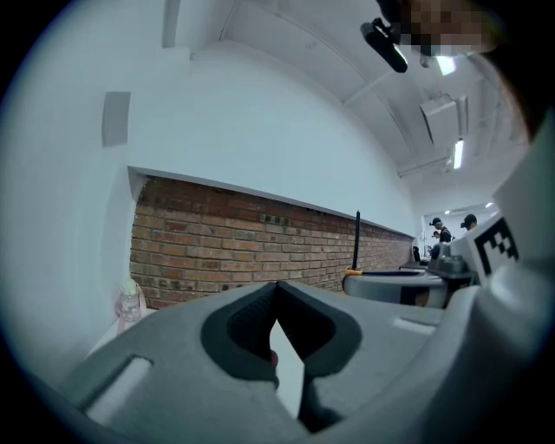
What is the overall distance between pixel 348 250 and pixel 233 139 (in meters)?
1.30

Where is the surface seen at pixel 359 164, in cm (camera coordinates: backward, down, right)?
(-124.0, -61.0, 90.1)

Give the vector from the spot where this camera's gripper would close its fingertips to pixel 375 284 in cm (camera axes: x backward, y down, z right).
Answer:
(1.0, 0.8, 8.5)

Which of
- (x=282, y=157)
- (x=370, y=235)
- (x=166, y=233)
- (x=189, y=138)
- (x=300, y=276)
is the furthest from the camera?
(x=370, y=235)

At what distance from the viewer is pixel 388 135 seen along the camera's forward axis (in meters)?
1.77

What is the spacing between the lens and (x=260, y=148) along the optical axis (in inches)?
26.24

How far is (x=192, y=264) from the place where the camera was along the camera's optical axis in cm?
57.1

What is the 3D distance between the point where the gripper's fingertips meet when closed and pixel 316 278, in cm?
95.8

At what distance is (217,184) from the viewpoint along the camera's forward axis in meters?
0.58

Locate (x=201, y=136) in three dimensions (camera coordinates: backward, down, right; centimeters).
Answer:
(-51.6, -40.1, -36.4)

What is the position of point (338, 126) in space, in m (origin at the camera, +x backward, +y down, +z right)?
(-1.156, -1.007, 0.658)

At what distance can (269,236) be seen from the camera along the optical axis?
0.79m

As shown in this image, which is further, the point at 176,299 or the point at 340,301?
the point at 176,299

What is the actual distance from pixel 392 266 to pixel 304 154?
8.450 ft

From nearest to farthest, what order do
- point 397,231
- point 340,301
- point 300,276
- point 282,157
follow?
point 340,301 < point 282,157 < point 300,276 < point 397,231

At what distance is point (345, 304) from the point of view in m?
0.06

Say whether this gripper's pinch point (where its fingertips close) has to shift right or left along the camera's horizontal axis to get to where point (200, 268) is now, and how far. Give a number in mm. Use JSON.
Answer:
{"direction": "left", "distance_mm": 397}

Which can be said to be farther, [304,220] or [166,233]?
[304,220]

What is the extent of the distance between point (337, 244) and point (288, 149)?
87.9 centimetres

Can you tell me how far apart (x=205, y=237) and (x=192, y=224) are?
9.7 centimetres

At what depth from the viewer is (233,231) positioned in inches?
27.41

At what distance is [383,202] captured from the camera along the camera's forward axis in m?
1.50

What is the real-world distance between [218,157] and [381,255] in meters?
2.26

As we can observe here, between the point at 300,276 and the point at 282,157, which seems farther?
the point at 300,276

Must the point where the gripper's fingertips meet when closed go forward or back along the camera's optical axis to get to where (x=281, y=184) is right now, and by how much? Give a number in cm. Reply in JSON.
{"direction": "forward", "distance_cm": 59.5}

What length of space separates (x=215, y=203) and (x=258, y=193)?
0.792 feet

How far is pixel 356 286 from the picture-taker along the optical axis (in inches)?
4.58
